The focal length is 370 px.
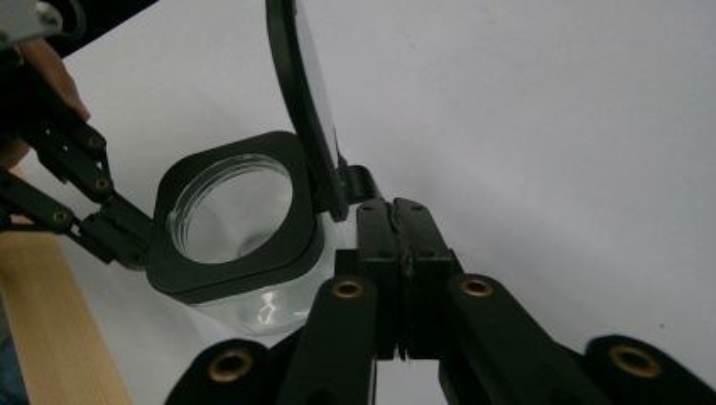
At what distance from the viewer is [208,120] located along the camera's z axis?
1.034 ft

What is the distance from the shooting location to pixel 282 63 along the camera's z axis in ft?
0.26

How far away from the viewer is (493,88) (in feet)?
0.90

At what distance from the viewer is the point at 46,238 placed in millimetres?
279

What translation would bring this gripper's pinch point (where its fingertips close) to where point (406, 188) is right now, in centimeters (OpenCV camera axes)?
(2.4, -1.8, 13.0)

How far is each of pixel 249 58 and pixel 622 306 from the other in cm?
34.8

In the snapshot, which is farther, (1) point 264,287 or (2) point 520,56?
(2) point 520,56

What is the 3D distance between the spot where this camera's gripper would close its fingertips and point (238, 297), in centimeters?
7.8

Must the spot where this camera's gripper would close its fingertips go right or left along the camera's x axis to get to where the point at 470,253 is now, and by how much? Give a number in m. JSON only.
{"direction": "right", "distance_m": 0.056}

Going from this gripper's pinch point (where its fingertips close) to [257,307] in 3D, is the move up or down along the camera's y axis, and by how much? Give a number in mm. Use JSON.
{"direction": "down", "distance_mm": 49}

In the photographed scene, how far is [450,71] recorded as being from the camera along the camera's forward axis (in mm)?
291

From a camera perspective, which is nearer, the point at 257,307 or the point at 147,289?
the point at 257,307

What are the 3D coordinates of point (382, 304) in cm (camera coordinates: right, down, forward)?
(0.6, 2.2, 8.0)

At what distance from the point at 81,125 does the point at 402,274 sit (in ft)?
0.60

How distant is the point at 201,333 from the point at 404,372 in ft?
0.40

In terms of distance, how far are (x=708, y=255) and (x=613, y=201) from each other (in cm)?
4.8

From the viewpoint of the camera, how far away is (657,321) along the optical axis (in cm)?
17.6

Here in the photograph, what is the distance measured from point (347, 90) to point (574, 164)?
0.18 meters

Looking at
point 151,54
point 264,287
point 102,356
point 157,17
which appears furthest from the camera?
point 157,17

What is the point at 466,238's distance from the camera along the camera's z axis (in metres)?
0.22

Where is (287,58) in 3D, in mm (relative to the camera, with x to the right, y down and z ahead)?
(-15, -32, 79)

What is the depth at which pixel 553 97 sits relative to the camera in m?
0.26

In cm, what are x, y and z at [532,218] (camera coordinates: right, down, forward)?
(10.4, 0.9, 21.5)

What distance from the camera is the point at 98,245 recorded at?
17.5cm

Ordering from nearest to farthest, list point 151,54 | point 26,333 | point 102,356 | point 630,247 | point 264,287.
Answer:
point 264,287 → point 630,247 → point 102,356 → point 26,333 → point 151,54

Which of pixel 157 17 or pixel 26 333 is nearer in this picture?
pixel 26 333

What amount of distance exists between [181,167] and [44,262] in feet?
0.61
